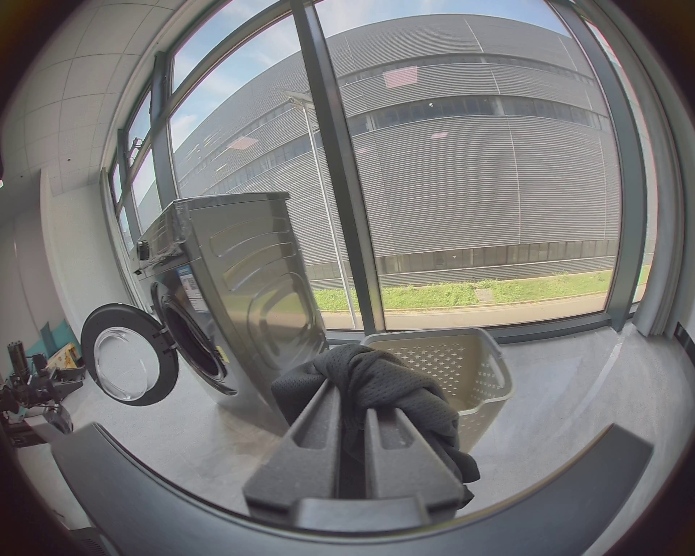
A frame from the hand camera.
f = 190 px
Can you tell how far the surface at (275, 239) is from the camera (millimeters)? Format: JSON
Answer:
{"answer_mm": 554}
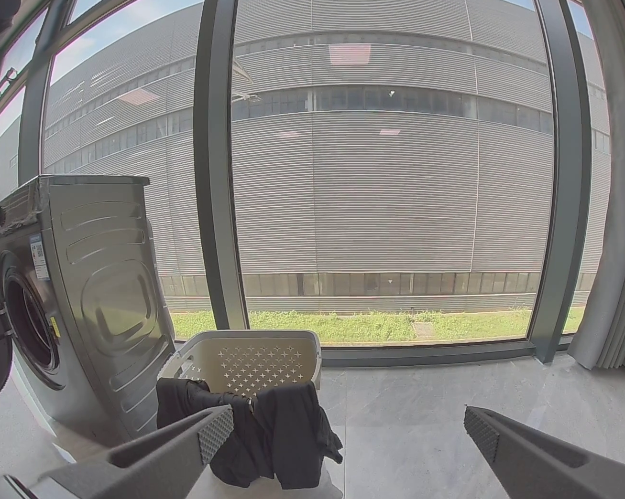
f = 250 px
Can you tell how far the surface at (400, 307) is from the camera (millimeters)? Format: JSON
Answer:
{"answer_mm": 1032}
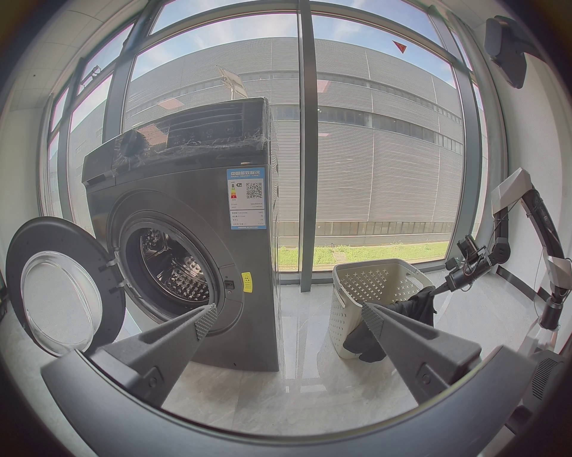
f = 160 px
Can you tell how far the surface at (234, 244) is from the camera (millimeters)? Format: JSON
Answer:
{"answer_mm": 299}
